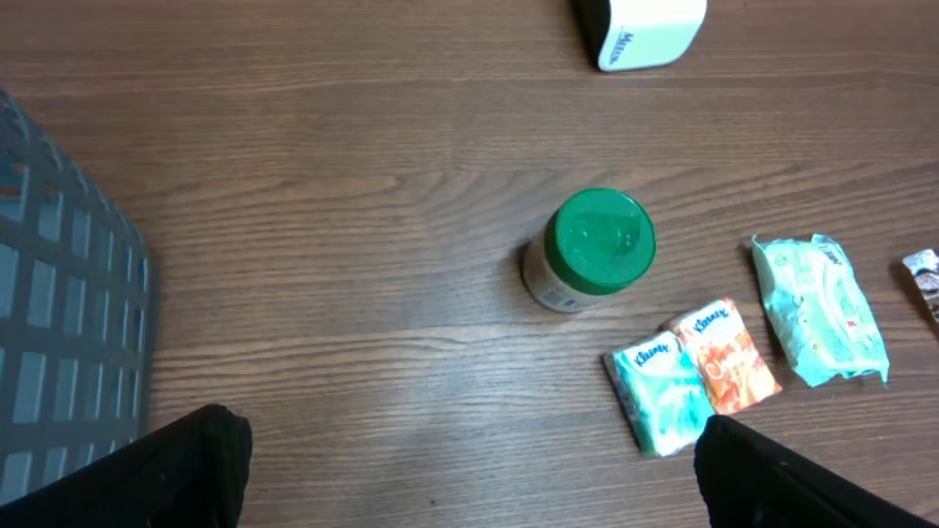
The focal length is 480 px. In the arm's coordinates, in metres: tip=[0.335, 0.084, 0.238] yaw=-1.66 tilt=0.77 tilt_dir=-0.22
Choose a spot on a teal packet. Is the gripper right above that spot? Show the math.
Teal packet: at (816, 305)
Where the gripper would land: (422, 420)
Offset right in the image ≈ 0.297 m
Offset up in the image ≈ 0.085 m
Image right, in the arm's axes = (cos(yaw), sin(yaw)) = (cos(-1.66), sin(-1.66)) = (-0.089, -0.996)
Image up, in the arm's axes = (-sin(yaw), cos(yaw)) = (0.996, -0.089)
Move = offset right × image right + offset up × image up = 0.297 × (-0.089, -0.996) + 0.085 × (0.996, -0.089) = (0.058, -0.303) m
New position = tip + move = (0.335, 0.084) + (0.058, -0.303) = (0.393, -0.219) m
Length of the move = √(0.058² + (-0.303)²) = 0.309 m
Lined up (within 0.02 m)? 0.309 ≥ 0.02, so no
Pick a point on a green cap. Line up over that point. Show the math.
Green cap: at (602, 232)
Where the gripper would land: (422, 420)
Offset right in the image ≈ 0.103 m
Offset up in the image ≈ 0.111 m
Image right, in the arm's axes = (cos(yaw), sin(yaw)) = (cos(-1.66), sin(-1.66)) = (-0.089, -0.996)
Image up, in the arm's axes = (-sin(yaw), cos(yaw)) = (0.996, -0.089)
Move = offset right × image right + offset up × image up = 0.103 × (-0.089, -0.996) + 0.111 × (0.996, -0.089) = (0.101, -0.112) m
New position = tip + move = (0.335, 0.084) + (0.101, -0.112) = (0.436, -0.028) m
Length of the move = √(0.101² + (-0.112)²) = 0.151 m
Lined up already (within 0.02 m)? 0.151 ≥ 0.02, so no
